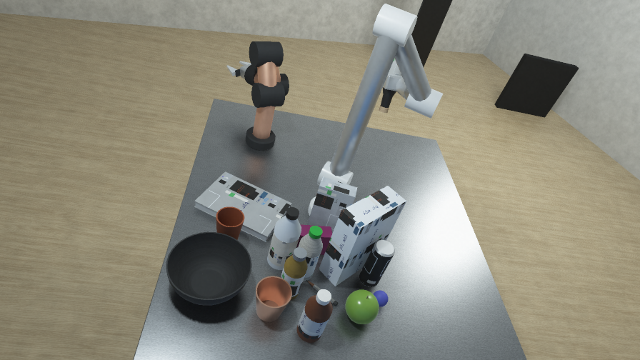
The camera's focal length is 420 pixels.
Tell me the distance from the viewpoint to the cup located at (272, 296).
Around 972 mm
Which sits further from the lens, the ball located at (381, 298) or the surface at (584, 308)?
The surface at (584, 308)
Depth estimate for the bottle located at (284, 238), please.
Around 977 mm
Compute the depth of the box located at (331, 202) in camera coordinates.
Around 1082 mm
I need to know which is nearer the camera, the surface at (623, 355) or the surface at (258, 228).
The surface at (258, 228)
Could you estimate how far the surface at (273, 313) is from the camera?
Around 904 mm
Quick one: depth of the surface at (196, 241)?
Around 989 mm
